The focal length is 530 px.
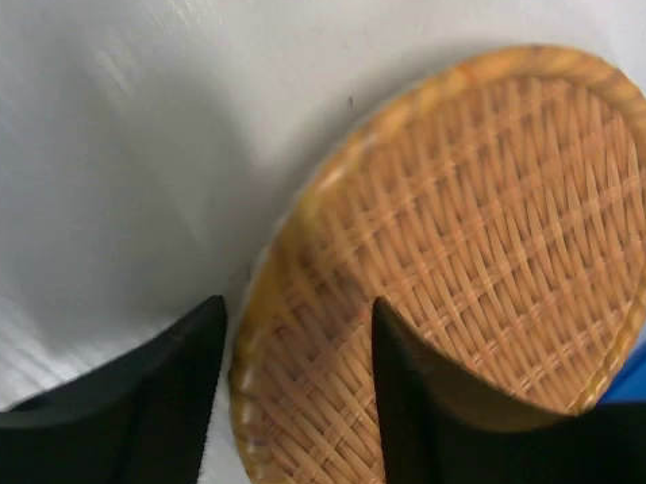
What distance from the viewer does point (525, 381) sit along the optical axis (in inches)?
7.70

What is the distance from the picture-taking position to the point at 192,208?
0.134 metres

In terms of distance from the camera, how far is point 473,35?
0.155 metres

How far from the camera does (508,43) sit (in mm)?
163

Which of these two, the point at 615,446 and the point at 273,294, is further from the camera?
the point at 273,294

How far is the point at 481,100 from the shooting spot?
0.142 metres

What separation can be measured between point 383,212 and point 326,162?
22mm

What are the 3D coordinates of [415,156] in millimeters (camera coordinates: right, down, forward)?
(24, -22, 140)

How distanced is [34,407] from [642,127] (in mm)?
188

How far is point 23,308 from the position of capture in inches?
4.87

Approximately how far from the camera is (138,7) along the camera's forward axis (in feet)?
0.370

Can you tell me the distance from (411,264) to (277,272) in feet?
0.136

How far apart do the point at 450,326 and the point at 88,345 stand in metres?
0.107

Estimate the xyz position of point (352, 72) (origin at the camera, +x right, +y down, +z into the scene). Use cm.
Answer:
(0.8, -4.5, 14.1)

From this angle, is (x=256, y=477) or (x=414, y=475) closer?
(x=414, y=475)

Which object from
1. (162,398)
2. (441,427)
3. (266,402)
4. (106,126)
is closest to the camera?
(441,427)

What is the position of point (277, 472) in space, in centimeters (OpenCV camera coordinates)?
(-1.4, 7.1, 16.2)

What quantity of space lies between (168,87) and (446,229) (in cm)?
8.5

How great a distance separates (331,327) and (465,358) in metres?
0.055

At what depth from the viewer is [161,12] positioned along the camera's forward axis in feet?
0.378

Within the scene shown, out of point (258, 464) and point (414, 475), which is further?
point (258, 464)

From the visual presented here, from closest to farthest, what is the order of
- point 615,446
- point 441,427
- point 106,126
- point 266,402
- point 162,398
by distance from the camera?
1. point 615,446
2. point 441,427
3. point 162,398
4. point 106,126
5. point 266,402

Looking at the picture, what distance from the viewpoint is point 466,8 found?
0.496 ft
